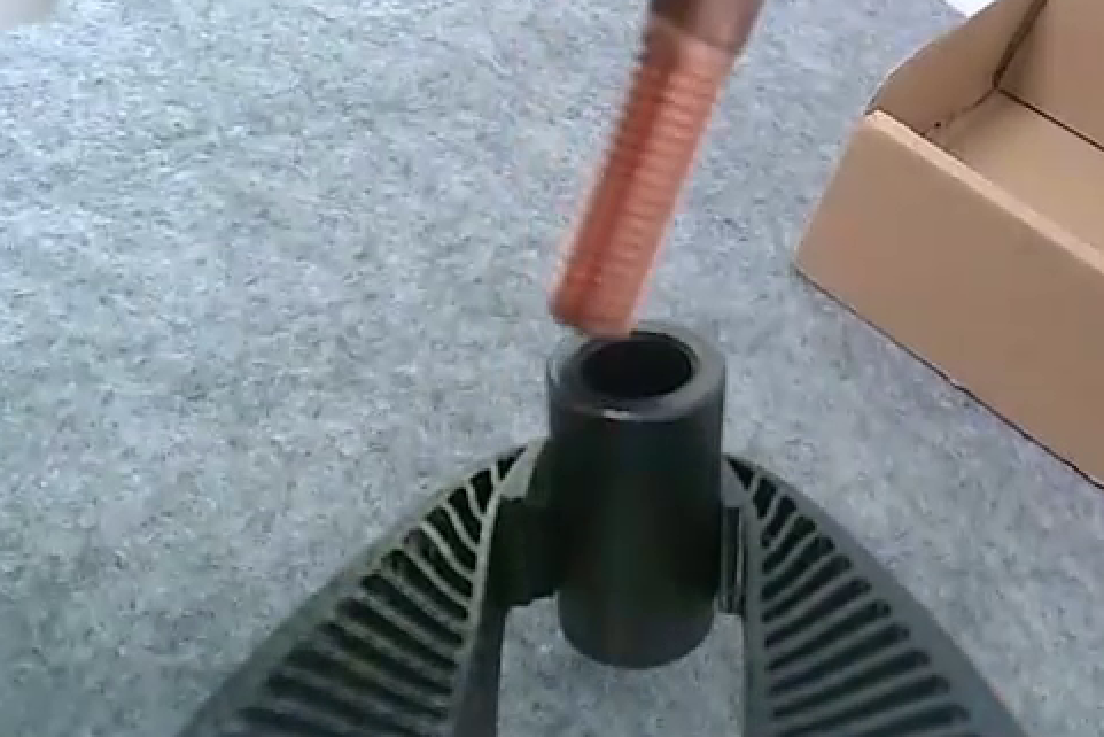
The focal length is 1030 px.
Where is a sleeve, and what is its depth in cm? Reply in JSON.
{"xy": [632, 520], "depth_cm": 10.7}
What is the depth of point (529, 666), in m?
0.239
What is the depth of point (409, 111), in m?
0.354
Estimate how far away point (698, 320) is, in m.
0.326
